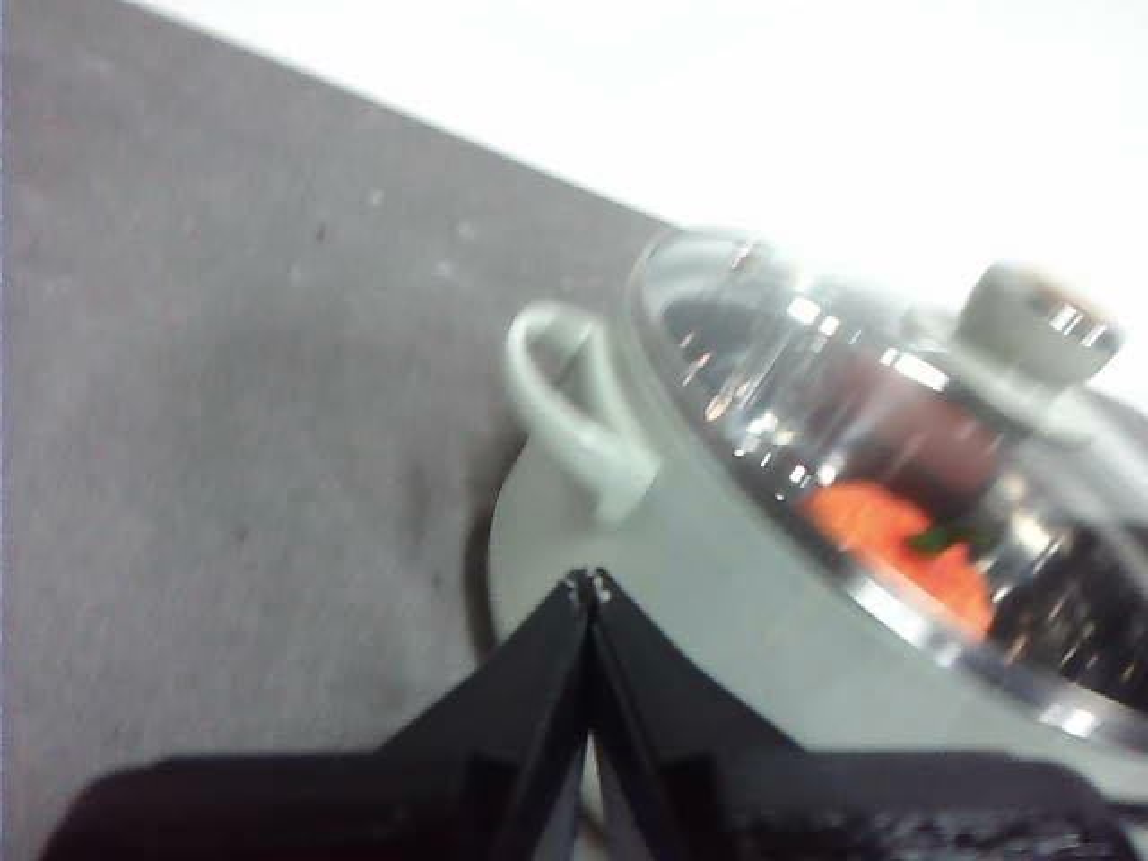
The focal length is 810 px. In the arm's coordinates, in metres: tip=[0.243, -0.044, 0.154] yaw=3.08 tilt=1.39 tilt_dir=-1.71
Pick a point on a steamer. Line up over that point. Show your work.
Steamer: pixel (720, 574)
Where the gripper would land: below the image
Offset right in the image ≈ 0.052 m
Offset up in the image ≈ 0.061 m
Image right, in the arm's axes = (cos(yaw), sin(yaw)) = (cos(3.08), sin(3.08)) = (-0.998, 0.062)
Image up, in the arm's axes = (-sin(yaw), cos(yaw)) = (-0.062, -0.998)
Move = offset right · image right + offset up · image up = 0.052 · (-0.998, 0.062) + 0.061 · (-0.062, -0.998) = (-0.056, -0.058) m
Goal = tip + move = (0.243, -0.044) + (-0.056, -0.058) = (0.187, -0.102) m
Length of the move = √((-0.056)² + (-0.058)²) = 0.081 m
Already lined up (within 0.02 m)? 0.081 ≥ 0.02, so no
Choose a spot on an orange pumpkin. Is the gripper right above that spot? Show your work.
Orange pumpkin: pixel (887, 539)
Where the gripper would land: below the image
Offset right in the image ≈ 0.138 m
Offset up in the image ≈ 0.132 m
Image right, in the arm's axes = (cos(yaw), sin(yaw)) = (cos(3.08), sin(3.08)) = (-0.998, 0.062)
Image up, in the arm's axes = (-sin(yaw), cos(yaw)) = (-0.062, -0.998)
Move = offset right · image right + offset up · image up = 0.138 · (-0.998, 0.062) + 0.132 · (-0.062, -0.998) = (-0.146, -0.123) m
Goal = tip + move = (0.243, -0.044) + (-0.146, -0.123) = (0.097, -0.167) m
Length of the move = √((-0.146)² + (-0.123)²) = 0.191 m
Lined up (within 0.02 m)? 0.191 ≥ 0.02, so no
